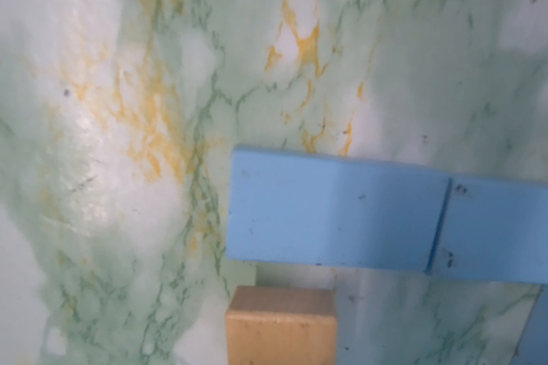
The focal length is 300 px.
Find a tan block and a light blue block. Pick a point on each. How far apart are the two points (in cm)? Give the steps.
Tan block: at (281, 323), depth ≈ 7.6 cm
Light blue block: at (520, 231), depth ≈ 9.1 cm
Gap in the image plane ≈ 7.6 cm
Depth gap = 9.1 - 7.6 = 1.5 cm
Straight-line distance = √(gap in the image plane² + depth gap²) = √(7.6² + 1.5²) = 7.7 cm
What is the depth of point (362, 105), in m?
0.092
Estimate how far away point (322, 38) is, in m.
0.086
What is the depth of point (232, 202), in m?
0.080
